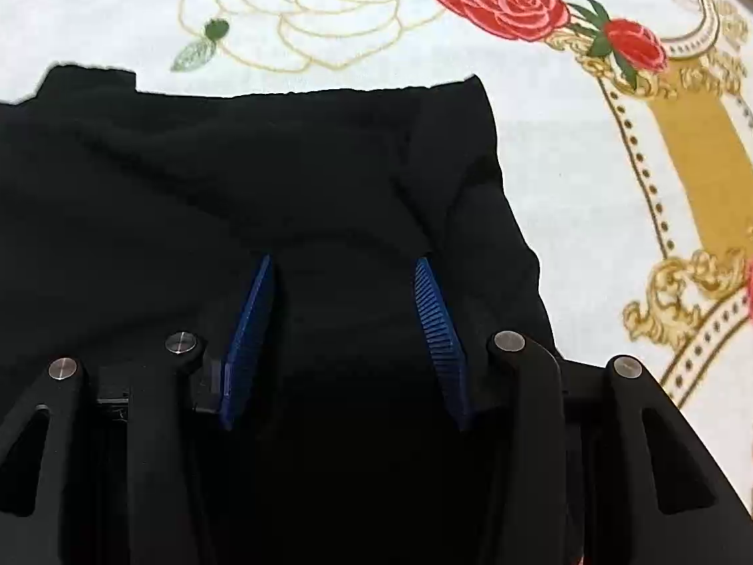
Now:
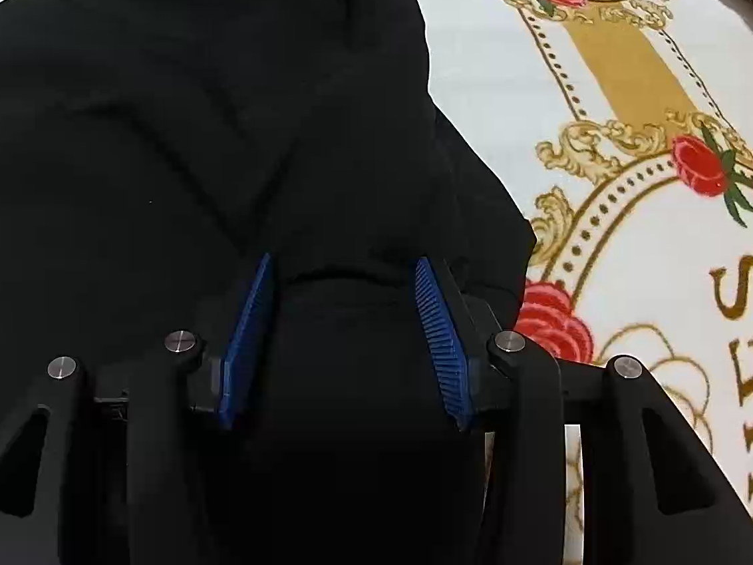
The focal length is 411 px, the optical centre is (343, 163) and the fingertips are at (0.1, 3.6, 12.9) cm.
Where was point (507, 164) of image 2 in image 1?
[591, 335]
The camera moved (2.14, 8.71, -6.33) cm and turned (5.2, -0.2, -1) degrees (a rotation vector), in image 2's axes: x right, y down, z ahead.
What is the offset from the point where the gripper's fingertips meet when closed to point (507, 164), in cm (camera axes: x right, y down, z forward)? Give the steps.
In image 1: (591, 335)
Lens distortion: too large to triangulate
Depth ≈ 19.1 cm
Right of the camera ≈ 8.1 cm
Down from the camera ≈ 0.0 cm
Offset = (right, down, depth) − fingertips = (8.1, 0.0, 19.1) − (0.1, 3.6, 12.9) = (8.0, -3.6, 6.2) cm
Between the fingers? no
